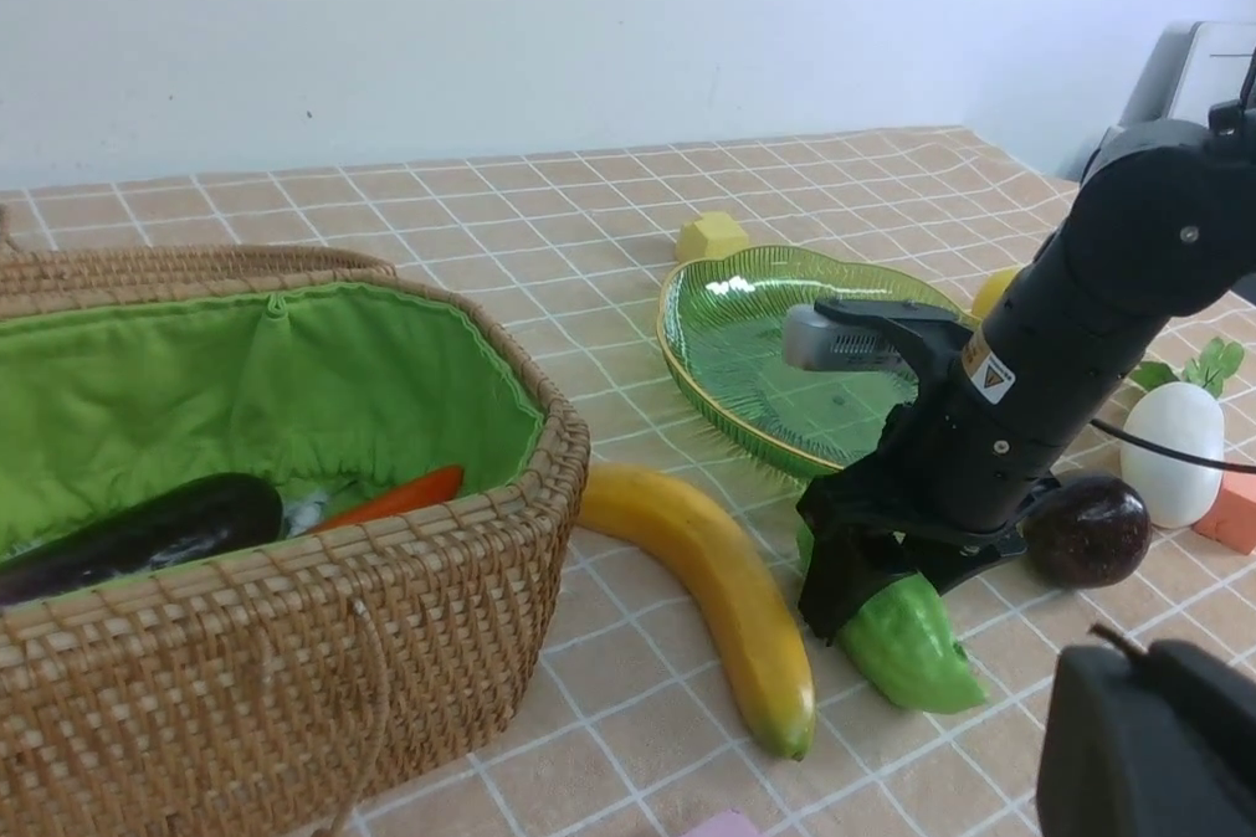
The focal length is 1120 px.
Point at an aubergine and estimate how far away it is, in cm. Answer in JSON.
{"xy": [206, 519], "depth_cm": 42.9}
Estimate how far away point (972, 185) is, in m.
1.129
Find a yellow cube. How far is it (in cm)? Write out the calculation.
Position in the image: (714, 237)
Opposite edges: (679, 239), (744, 231)
Size in the image = sqrt((744 - 679)^2 + (239 - 231)^2) = 65 px
Actual size ≈ 4.8 cm
Depth = focal length * actual size / size in the image = 1120 * 4.8 / 65 = 82.7 cm
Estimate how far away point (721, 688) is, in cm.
50.7
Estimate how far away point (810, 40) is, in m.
1.039
